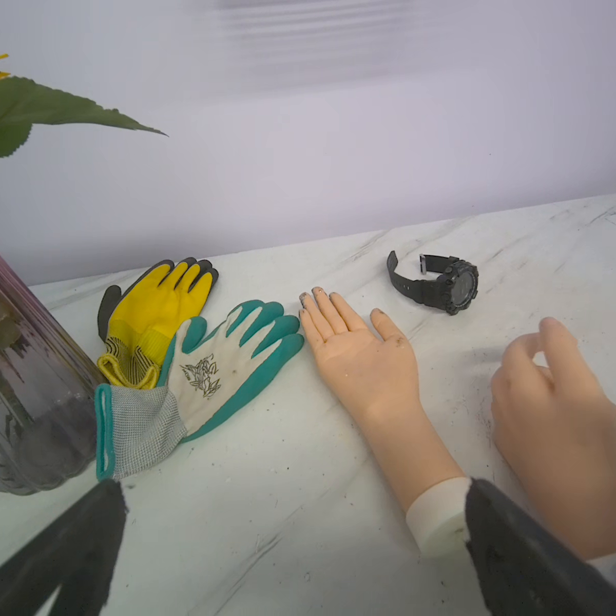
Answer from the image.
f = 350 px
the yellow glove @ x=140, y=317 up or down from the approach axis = down
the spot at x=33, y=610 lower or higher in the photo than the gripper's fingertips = lower
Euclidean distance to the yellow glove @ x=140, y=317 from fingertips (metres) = 0.354
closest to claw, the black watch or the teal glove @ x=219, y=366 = teal glove
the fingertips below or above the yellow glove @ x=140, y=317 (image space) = below
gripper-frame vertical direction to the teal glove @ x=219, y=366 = down
